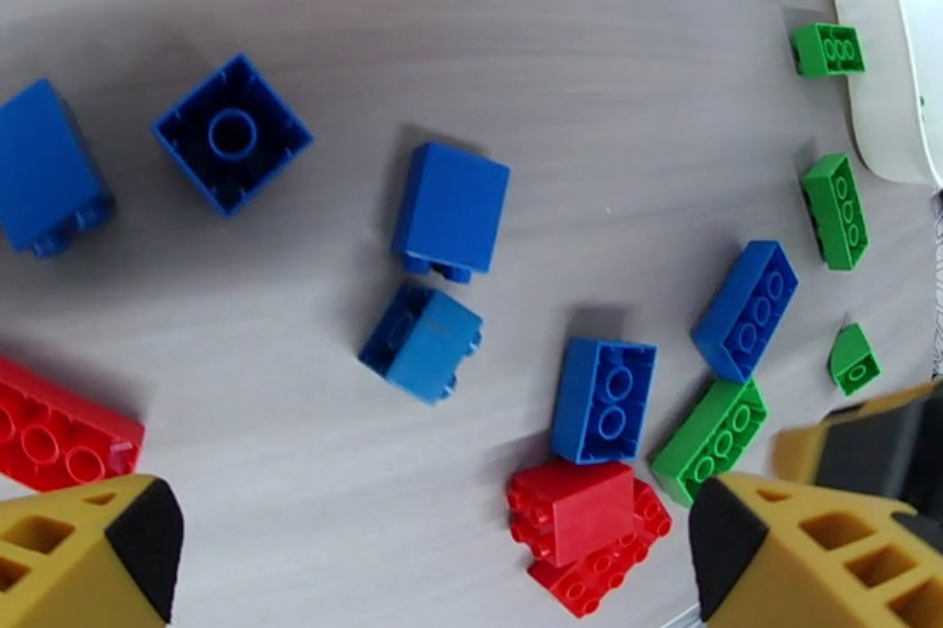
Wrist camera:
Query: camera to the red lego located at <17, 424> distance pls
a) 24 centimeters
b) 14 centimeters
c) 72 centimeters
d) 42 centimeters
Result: b
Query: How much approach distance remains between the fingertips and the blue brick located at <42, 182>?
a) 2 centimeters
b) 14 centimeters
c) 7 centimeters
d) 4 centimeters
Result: c
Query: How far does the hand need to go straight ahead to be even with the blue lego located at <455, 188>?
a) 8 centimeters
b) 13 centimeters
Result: b
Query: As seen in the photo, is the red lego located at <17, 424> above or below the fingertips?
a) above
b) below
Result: a
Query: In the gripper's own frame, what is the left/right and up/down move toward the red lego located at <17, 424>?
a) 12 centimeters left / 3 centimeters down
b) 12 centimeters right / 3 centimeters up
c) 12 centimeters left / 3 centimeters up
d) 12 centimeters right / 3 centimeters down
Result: a
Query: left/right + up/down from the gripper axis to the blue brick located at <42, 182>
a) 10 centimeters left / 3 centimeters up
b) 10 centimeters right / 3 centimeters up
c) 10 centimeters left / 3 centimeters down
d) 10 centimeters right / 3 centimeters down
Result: a
